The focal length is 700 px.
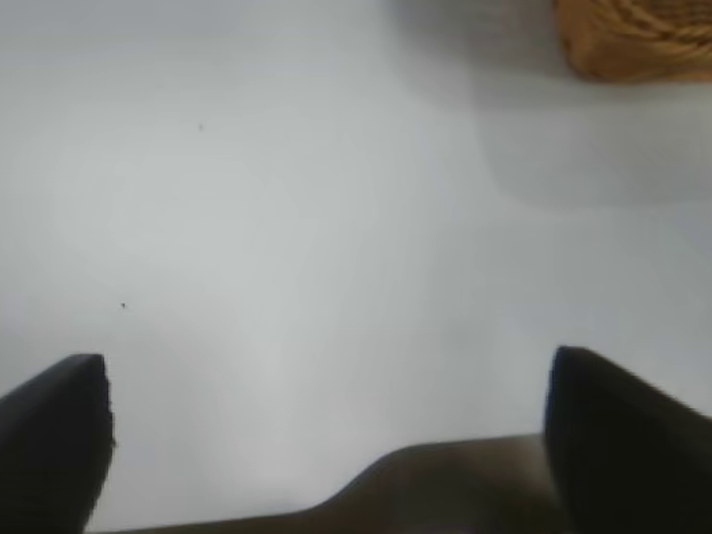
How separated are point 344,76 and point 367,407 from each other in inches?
6.60

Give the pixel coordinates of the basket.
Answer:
(662, 15)

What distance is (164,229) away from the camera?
328 millimetres

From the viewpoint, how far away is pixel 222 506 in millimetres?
306

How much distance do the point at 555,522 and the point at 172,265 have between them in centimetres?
21.3

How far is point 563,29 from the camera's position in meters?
0.351

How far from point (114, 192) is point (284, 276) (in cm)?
9.0

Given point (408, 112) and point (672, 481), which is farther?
point (408, 112)

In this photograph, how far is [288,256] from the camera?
1.096 ft

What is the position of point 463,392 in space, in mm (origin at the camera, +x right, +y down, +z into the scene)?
(50, 59, 332)

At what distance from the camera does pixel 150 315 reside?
1.045 ft

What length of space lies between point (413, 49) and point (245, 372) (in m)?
0.189

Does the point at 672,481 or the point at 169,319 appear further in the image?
the point at 169,319

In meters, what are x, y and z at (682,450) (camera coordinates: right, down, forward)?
(0.039, 0.022, 0.085)

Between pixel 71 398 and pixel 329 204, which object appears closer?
pixel 71 398

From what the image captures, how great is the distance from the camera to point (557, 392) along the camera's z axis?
0.398 feet

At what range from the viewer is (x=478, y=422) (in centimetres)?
33.0

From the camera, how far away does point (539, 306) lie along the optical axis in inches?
13.66
